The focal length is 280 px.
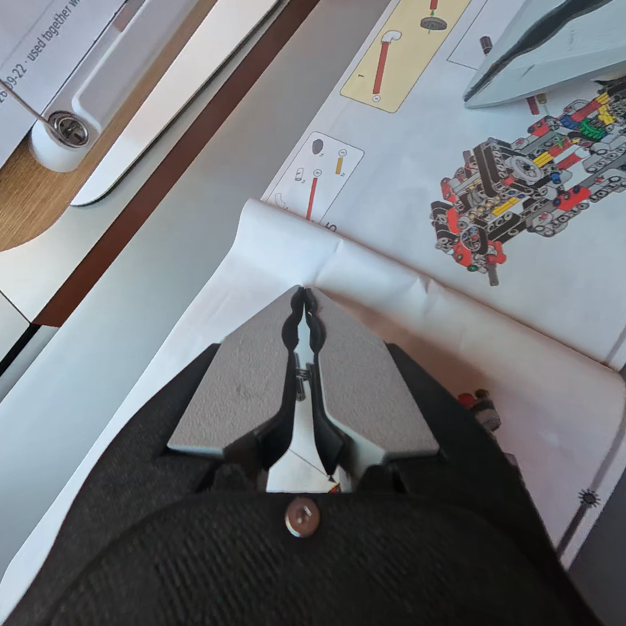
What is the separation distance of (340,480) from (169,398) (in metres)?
0.085

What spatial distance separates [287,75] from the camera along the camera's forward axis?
0.189 metres

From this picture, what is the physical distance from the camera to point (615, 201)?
0.455 ft

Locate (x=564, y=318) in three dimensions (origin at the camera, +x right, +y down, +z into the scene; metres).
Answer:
(0.114, 0.003, 0.132)

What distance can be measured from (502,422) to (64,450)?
8.99 inches

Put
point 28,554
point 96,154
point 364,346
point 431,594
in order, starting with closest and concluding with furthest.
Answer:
point 431,594, point 364,346, point 96,154, point 28,554

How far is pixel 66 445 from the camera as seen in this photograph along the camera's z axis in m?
0.159

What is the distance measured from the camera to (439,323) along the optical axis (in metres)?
0.132

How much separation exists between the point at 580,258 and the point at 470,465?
13.1cm

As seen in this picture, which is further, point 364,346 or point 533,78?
point 533,78

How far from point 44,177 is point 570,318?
0.236 meters

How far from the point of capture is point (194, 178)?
0.603ft

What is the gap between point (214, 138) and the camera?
18.8cm

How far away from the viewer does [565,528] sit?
11.3 centimetres

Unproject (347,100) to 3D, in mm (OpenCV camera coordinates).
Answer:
(20, -127, 173)

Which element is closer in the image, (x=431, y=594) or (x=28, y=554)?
(x=431, y=594)

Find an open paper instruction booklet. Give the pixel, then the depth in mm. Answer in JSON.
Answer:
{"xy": [425, 133], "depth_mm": 161}

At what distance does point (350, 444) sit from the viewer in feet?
0.221
